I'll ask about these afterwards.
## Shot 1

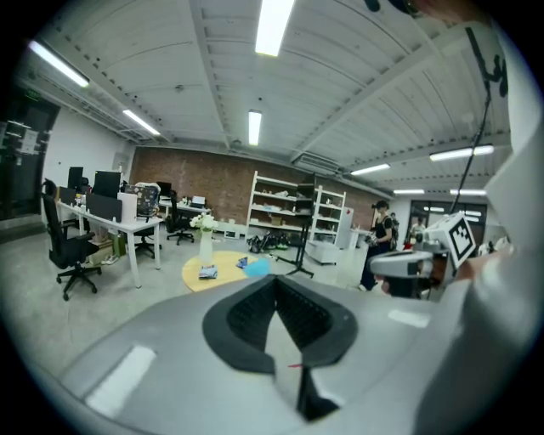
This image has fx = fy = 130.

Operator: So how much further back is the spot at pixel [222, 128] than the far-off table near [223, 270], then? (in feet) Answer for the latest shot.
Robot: 5.5
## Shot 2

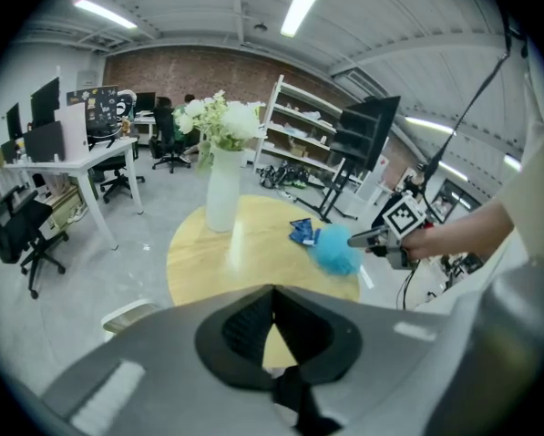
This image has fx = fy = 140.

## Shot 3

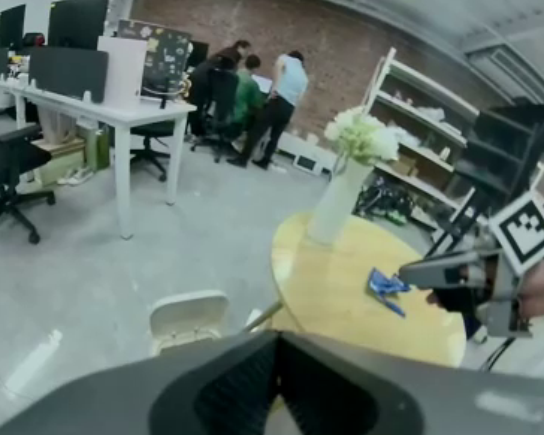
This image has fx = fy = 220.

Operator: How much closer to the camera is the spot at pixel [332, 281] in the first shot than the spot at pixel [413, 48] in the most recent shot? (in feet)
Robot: 1.6
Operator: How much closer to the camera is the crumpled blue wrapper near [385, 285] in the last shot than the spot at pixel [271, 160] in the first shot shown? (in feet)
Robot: 11.6
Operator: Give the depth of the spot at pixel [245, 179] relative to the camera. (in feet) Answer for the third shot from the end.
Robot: 13.2
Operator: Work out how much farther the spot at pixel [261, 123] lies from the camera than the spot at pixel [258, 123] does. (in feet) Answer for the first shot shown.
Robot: 2.0
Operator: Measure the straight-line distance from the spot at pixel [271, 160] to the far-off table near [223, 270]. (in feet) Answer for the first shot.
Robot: 12.7
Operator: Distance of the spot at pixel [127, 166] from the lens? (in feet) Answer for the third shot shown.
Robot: 3.4
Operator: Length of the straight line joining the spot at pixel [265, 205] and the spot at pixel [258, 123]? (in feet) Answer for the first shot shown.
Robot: 7.3
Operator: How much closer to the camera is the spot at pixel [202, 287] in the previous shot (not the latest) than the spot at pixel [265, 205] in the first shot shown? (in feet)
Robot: 11.2
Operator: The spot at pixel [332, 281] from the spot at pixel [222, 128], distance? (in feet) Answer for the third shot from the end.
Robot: 12.8
